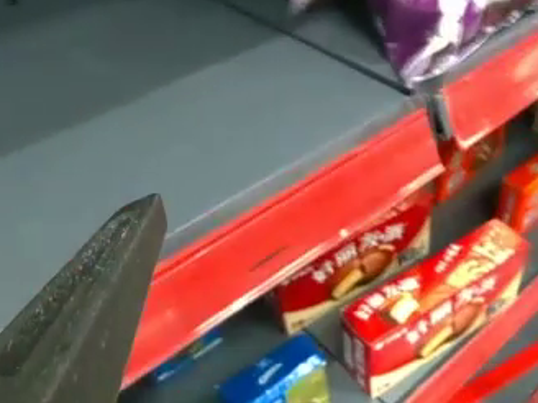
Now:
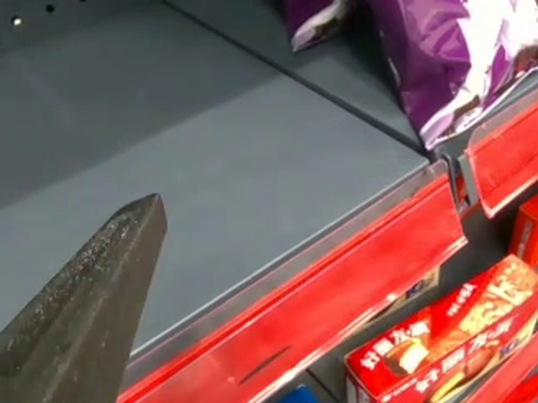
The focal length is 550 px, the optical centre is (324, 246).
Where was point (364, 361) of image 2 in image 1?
[359, 313]
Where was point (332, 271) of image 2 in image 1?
[326, 183]
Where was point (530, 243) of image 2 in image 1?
[514, 212]
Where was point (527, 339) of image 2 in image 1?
[512, 300]
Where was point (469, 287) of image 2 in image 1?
[456, 247]
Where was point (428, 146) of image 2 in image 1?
[409, 86]
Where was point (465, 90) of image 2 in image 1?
[439, 37]
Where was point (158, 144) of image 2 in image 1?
[175, 89]
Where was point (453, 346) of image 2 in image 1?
[440, 299]
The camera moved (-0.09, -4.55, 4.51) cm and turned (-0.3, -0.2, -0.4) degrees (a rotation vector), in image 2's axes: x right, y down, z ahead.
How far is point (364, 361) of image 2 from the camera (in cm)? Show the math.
Match in image 1: (359, 313)
Lens distortion: small
Without the rotation = (359, 313) rotated by (0.3, 0.2, 0.4) degrees = (360, 310)
Shift in y = 310 - 361 = -51 px
Pixels from centre = 310 - 246 = 64 px
Depth = (focal length × move down - pixels from centre × move ahead) / shift = (550 × (-4.55) - 64 × 4.51) / (-51) = (-2502.5 - 288.64) / (-51) = -2791.14 / (-51) = 54.7 cm
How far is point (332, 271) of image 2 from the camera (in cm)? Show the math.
Match in image 1: (326, 183)
Lens distortion: small
Without the rotation = (326, 183) rotated by (0.3, 0.2, 0.4) degrees = (328, 180)
Shift in y = 180 - 271 = -91 px
Pixels from centre = 180 - 246 = -66 px
Depth = (focal length × move down - pixels from centre × move ahead) / shift = (550 × (-4.55) - (-66) × 4.51) / (-91) = (-2502.5 - (-297.66)) / (-91) = -2204.84 / (-91) = 24.2 cm
